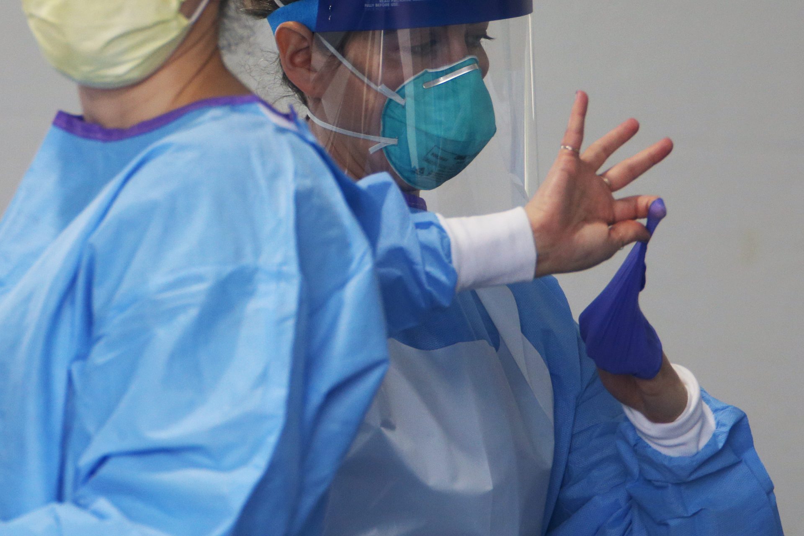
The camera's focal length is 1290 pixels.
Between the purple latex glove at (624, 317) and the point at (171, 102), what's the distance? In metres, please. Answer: 0.549 metres
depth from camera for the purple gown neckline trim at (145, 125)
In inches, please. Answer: 40.8 inches
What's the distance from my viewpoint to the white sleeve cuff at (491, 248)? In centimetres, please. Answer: 115.4 centimetres
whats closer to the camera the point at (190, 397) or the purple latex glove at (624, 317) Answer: the point at (190, 397)
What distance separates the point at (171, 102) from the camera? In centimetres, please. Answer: 104.3 centimetres
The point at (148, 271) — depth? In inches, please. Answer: 38.0 inches
